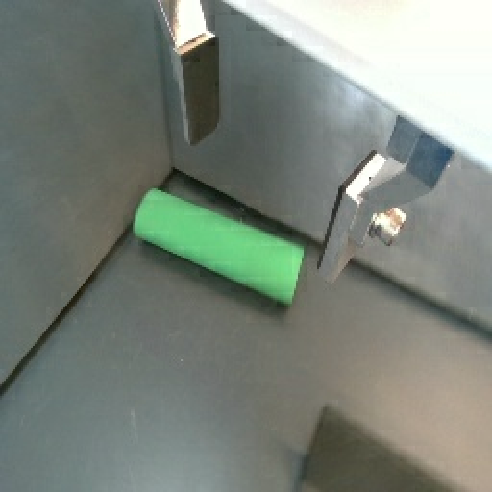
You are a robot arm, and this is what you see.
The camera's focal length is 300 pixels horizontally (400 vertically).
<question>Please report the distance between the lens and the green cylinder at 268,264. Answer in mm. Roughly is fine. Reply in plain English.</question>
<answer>That's 248mm.</answer>
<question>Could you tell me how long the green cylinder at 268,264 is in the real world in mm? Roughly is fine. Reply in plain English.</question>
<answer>Roughly 149mm at its longest.</answer>
